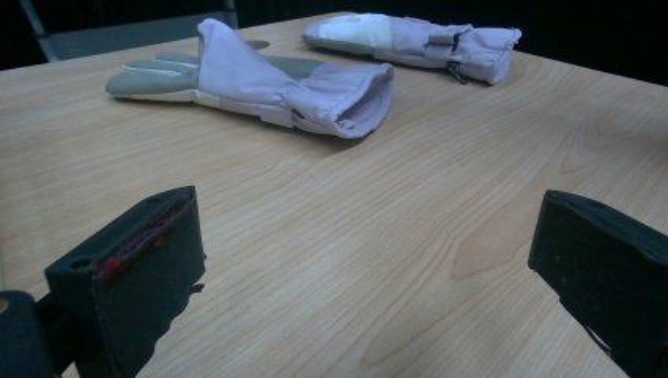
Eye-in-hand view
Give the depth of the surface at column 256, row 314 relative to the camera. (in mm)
141

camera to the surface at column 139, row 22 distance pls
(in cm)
144.2

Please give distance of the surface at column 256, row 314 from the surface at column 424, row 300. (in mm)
72

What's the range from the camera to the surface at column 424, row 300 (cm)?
14.8

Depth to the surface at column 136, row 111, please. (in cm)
29.2

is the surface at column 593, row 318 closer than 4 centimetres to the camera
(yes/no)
No

